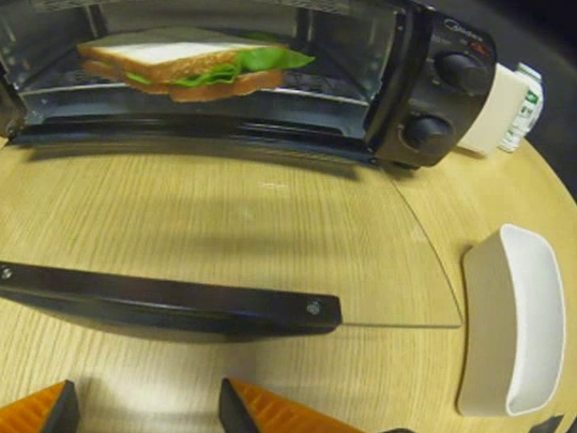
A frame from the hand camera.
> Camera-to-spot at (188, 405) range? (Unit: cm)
Roughly 14 centimeters from the viewpoint.
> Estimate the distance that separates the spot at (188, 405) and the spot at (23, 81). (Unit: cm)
Roughly 27 centimeters in a straight line.
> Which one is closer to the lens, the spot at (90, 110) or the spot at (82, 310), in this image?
The spot at (82, 310) is in front.
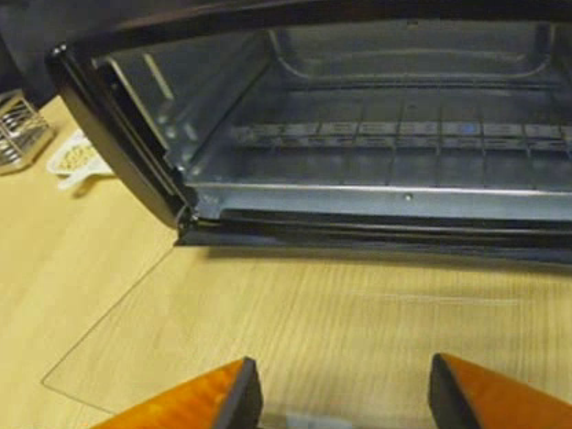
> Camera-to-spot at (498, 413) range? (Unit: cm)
Roughly 9 centimeters from the viewpoint.
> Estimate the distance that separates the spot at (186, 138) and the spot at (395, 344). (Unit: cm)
Roughly 19 centimeters in a straight line.
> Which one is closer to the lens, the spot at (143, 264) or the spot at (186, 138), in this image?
The spot at (186, 138) is in front.
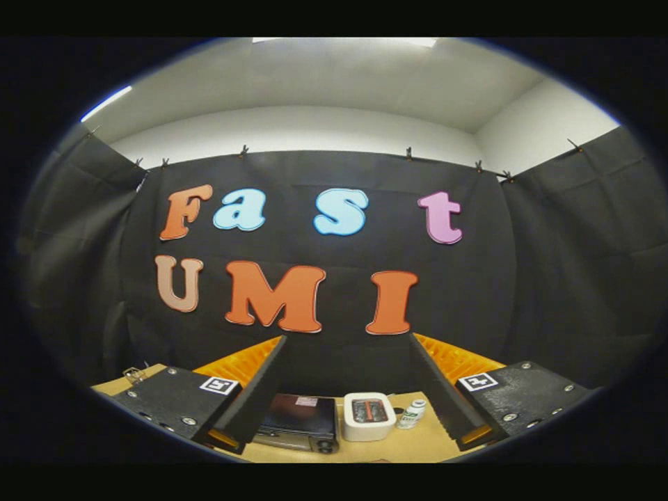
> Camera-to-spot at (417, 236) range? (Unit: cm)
Roughly 84 centimeters from the viewpoint.
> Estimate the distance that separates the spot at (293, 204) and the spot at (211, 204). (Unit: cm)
Roughly 38 centimeters in a straight line.
